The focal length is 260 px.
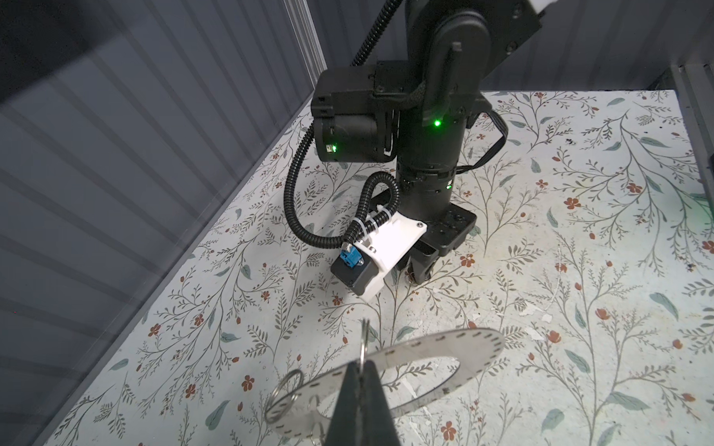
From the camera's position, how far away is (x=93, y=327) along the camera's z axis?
413 mm

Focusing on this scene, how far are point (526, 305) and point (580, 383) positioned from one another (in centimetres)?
7.7

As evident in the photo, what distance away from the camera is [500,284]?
1.049 feet

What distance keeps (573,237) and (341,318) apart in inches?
12.17

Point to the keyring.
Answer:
(364, 341)

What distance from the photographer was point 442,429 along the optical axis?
0.26 metres

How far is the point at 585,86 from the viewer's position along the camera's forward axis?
1.720ft

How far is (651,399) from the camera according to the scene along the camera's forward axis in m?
0.23

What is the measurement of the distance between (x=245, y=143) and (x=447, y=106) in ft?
1.73

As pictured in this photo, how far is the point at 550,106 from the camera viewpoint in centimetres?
46.8

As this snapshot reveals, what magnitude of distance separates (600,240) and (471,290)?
0.17 m

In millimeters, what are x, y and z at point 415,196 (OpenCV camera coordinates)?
(55, -23, 247)

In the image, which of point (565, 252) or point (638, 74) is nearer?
point (565, 252)

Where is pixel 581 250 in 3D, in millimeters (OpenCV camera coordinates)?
(275, 31, 318)

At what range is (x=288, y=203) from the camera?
0.24 m

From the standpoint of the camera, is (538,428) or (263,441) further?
(263,441)

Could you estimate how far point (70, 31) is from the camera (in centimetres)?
33.8

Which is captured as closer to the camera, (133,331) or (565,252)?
(565,252)
